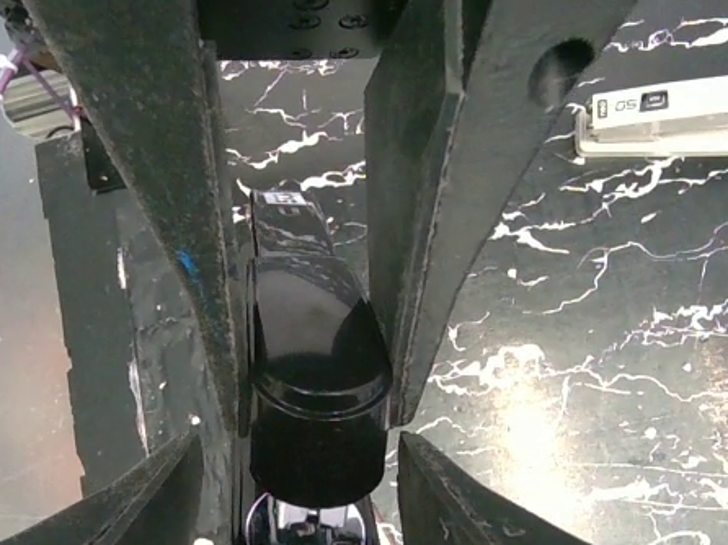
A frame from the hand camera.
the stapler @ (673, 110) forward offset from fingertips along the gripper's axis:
28.9 cm
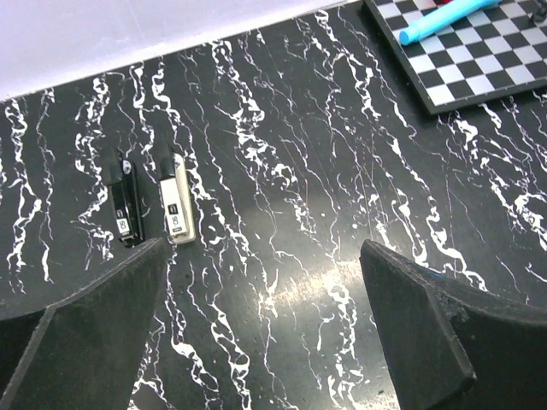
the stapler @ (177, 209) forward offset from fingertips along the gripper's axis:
21.8 cm
